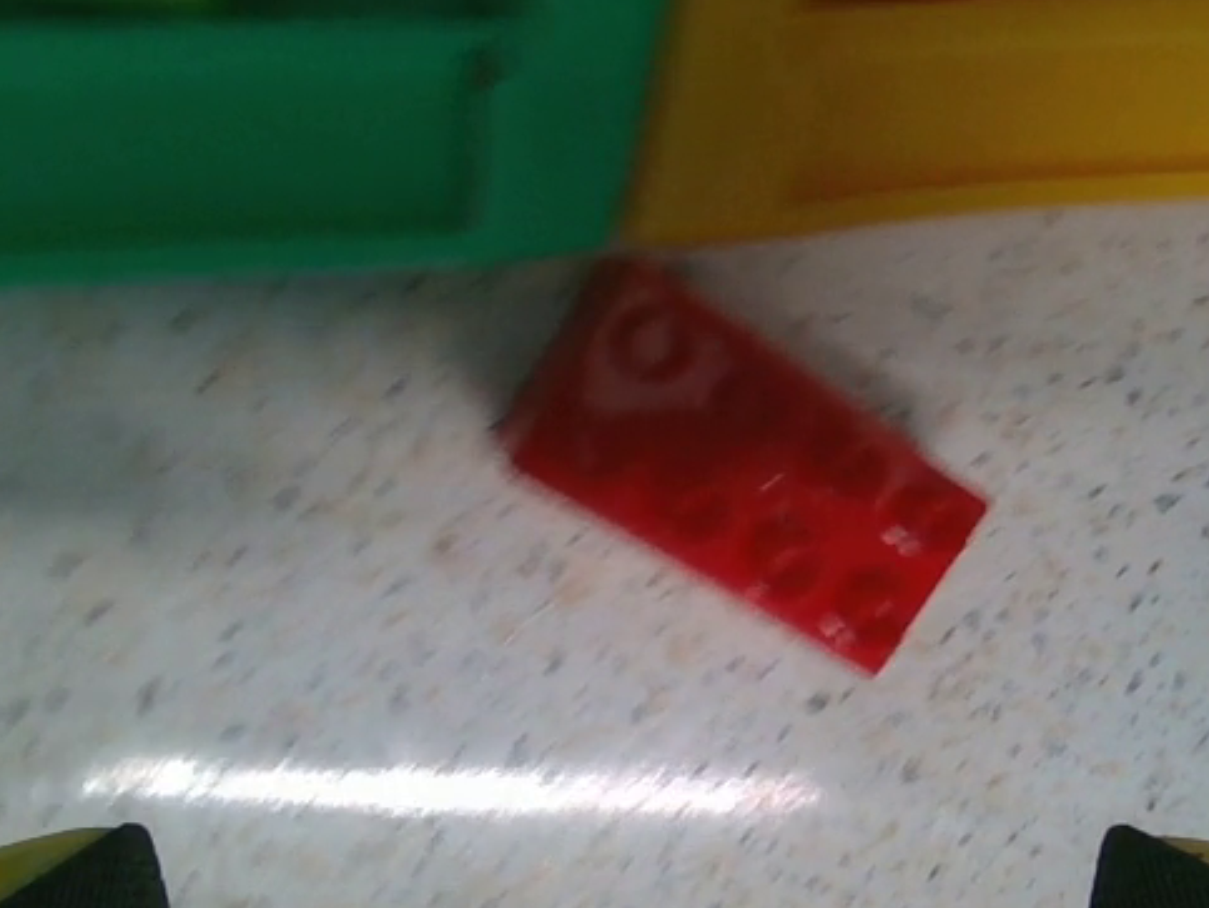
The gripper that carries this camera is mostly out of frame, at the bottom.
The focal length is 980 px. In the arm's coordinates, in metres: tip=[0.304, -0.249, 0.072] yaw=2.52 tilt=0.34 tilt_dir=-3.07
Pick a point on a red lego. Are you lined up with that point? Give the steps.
Red lego: pixel (655, 415)
Going straight down, the gripper lands at: (526, 650)
Error right in the image ≈ 0.014 m
Error up in the image ≈ 0.038 m
Image right, in the arm's axes = (cos(yaw), sin(yaw)) = (cos(2.52), sin(2.52)) = (-0.813, 0.582)
Image up, in the arm's axes = (-sin(yaw), cos(yaw)) = (-0.582, -0.813)
Move = error right × image right + error up × image up = 0.014 × (-0.813, 0.582) + 0.038 × (-0.582, -0.813) = (-0.033, -0.023) m
Goal = tip + move = (0.304, -0.249) + (-0.033, -0.023) = (0.271, -0.272) m
Length of the move = √((-0.033)² + (-0.023)²) = 0.040 m
Lined up (within 0.02 m)? 0.040 ≥ 0.02, so no
